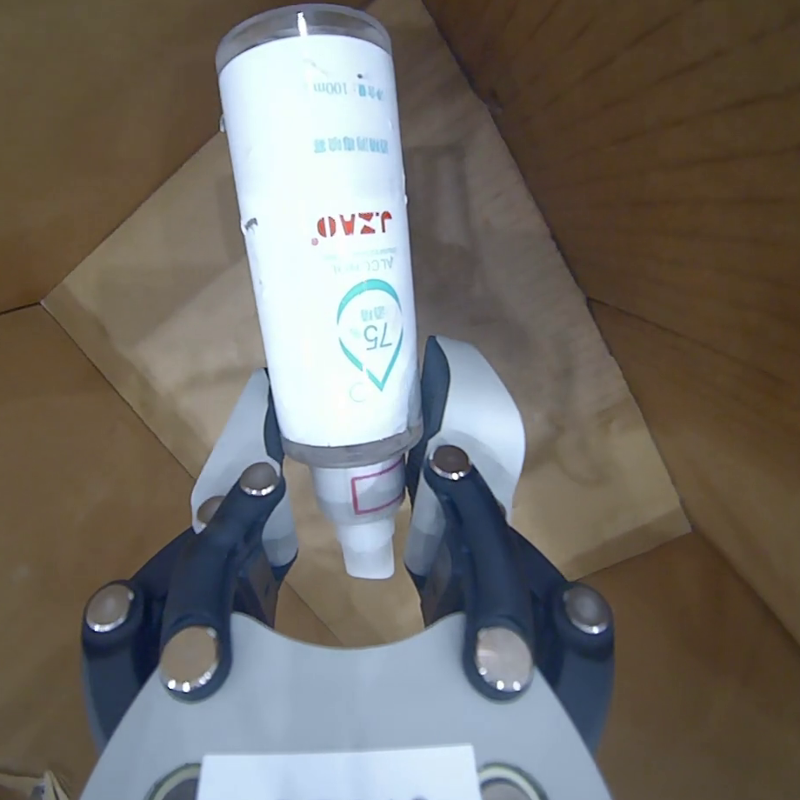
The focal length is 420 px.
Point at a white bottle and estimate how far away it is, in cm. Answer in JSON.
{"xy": [304, 76], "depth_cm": 8.2}
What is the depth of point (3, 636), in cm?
13.7
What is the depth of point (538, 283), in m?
0.190
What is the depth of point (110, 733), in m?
0.064
